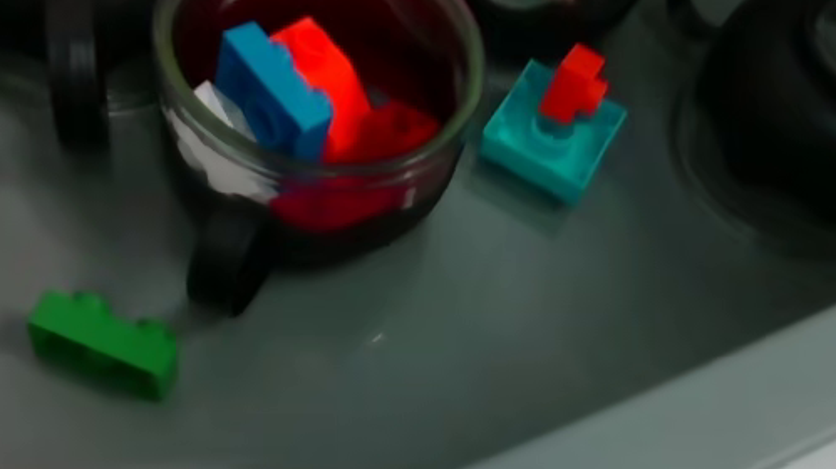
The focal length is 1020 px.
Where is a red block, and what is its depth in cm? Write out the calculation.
Location: (575, 94)
Edges: (562, 121), (596, 53)
Size in the image = √((596 − 562)² + (121 − 53)²) = 76 px
True size ≈ 2.0 cm
Distance from the camera = focal length × true size ÷ size in the image = 1020 × 2.0 ÷ 76 = 26.8 cm
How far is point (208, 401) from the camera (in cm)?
24.2
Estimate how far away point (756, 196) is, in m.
0.289
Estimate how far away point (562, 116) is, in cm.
27.9
